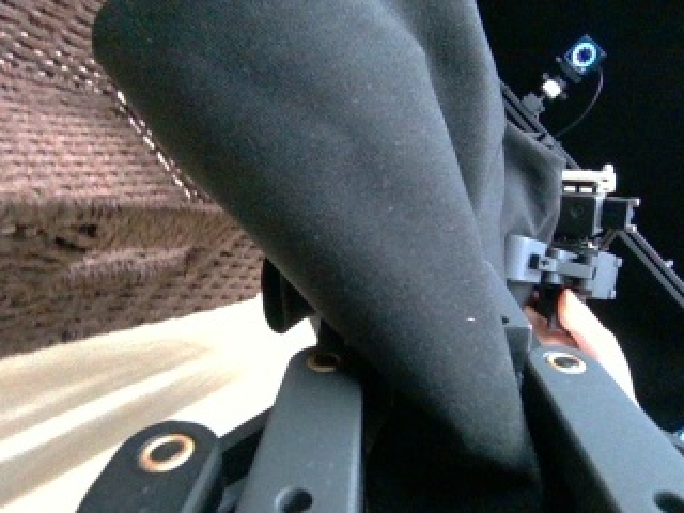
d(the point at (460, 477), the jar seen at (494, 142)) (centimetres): not visible
the point at (221, 63) ↔ the black cloth seen at (372, 214) distance (centimetres): 2.8
camera range to the point at (449, 458) (centimetres): 6.8
